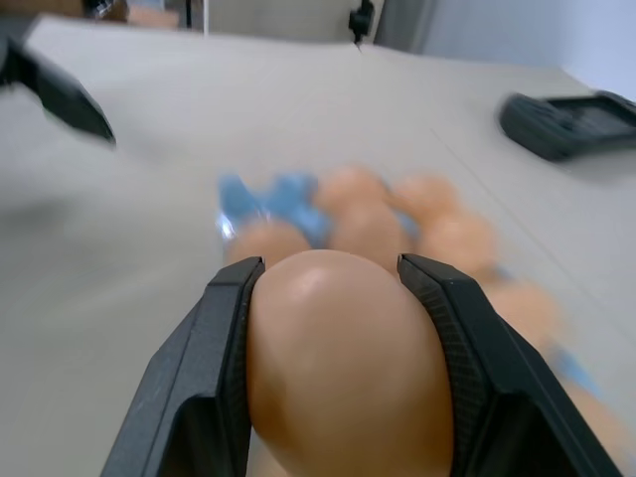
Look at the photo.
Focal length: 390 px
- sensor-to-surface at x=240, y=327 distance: 6.9 centimetres
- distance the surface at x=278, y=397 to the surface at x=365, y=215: 13.9 centimetres
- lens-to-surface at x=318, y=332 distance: 6.7 centimetres
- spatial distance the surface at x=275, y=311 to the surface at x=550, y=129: 43.4 centimetres
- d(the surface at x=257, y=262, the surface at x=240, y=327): 2.5 centimetres
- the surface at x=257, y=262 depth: 9.2 centimetres
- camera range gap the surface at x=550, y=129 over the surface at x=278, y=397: 33.4 centimetres
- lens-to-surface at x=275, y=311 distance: 7.2 centimetres
